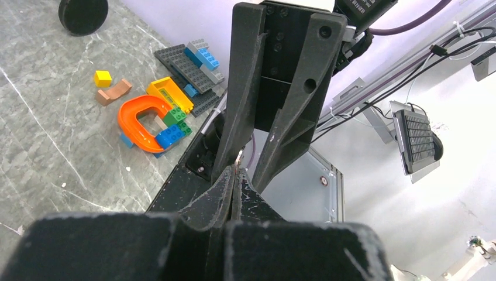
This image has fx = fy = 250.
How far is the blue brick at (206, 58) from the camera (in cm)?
68.0
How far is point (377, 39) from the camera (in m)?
0.70
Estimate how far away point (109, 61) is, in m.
0.59
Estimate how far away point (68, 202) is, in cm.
39.6
